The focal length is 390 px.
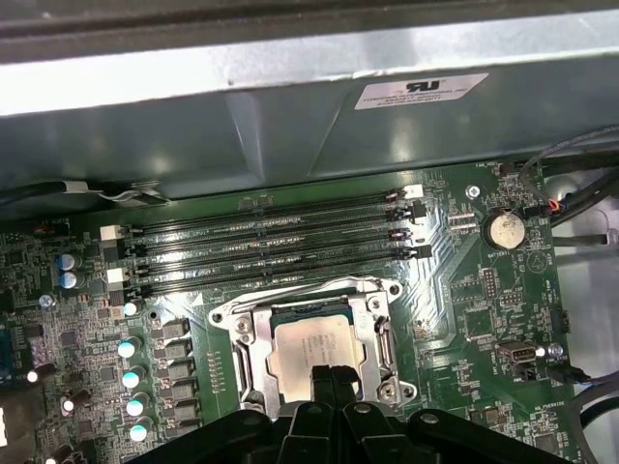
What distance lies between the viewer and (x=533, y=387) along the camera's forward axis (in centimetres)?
21.3

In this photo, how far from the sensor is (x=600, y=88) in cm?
11.6

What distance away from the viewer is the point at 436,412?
111mm

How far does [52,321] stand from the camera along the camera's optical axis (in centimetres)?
19.0

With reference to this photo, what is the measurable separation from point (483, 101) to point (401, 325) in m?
0.129

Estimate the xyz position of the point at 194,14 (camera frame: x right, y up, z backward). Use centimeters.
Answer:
(-1.5, 3.0, -5.2)

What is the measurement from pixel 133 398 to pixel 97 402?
0.071ft

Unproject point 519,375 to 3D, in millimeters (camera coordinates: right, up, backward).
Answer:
(118, -78, -211)

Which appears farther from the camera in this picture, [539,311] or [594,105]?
[539,311]

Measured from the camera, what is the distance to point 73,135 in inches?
4.04

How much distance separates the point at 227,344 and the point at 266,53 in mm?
169

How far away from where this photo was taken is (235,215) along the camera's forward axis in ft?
0.650

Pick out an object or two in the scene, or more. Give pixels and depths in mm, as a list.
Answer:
- square silver cpu (311,351): 194 mm

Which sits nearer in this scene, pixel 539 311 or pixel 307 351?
pixel 307 351

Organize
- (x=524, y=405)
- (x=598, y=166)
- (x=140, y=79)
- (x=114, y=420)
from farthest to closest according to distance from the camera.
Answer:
1. (x=598, y=166)
2. (x=524, y=405)
3. (x=114, y=420)
4. (x=140, y=79)

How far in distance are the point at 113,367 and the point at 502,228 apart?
0.708 feet

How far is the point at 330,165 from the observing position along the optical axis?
0.170m

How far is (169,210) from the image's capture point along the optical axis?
0.196 meters
